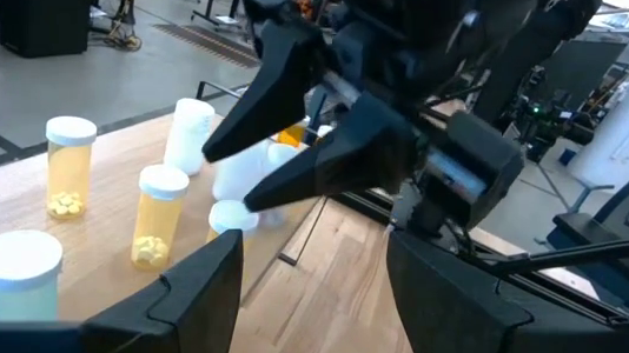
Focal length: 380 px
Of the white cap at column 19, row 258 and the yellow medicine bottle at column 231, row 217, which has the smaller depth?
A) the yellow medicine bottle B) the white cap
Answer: B
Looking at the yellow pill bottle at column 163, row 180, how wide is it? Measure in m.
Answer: 0.023m
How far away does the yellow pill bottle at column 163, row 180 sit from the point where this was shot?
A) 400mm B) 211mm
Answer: B
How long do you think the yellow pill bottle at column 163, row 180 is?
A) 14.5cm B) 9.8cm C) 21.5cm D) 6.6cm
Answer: D
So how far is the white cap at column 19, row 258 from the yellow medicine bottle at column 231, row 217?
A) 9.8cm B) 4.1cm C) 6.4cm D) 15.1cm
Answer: A
